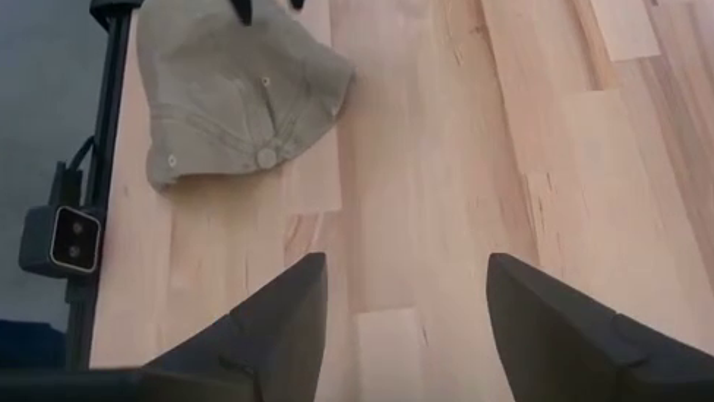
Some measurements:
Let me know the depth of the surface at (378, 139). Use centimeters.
39.0

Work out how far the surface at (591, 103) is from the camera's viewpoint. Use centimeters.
37.8

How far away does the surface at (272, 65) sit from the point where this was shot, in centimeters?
38.1

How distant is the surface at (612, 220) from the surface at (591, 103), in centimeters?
9.9

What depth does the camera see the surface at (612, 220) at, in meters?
0.345

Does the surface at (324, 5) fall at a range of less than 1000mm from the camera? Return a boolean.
true

